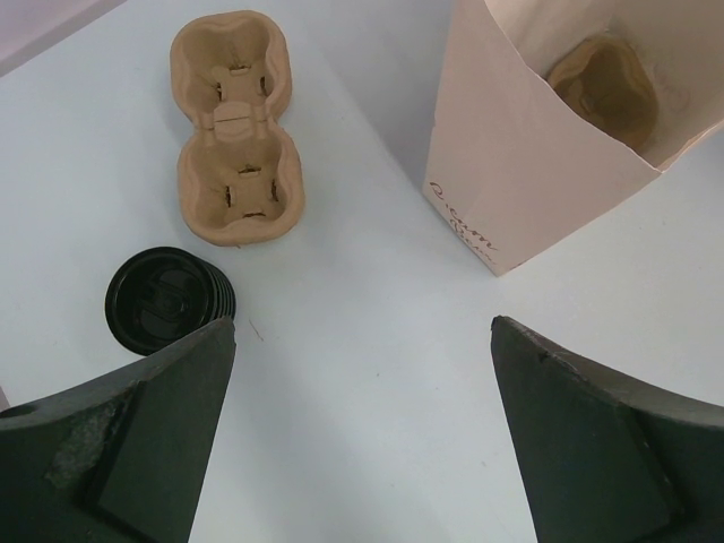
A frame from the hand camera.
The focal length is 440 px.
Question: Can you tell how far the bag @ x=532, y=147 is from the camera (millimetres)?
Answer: 207

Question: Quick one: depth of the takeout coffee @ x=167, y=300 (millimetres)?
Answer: 372

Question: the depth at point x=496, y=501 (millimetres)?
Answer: 393

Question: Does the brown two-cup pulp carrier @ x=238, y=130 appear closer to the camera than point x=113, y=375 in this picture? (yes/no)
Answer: no

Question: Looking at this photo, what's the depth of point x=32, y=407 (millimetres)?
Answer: 79

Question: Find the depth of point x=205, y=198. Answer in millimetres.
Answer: 388

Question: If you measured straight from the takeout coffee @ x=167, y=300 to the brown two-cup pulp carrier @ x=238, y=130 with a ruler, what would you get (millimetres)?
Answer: 158

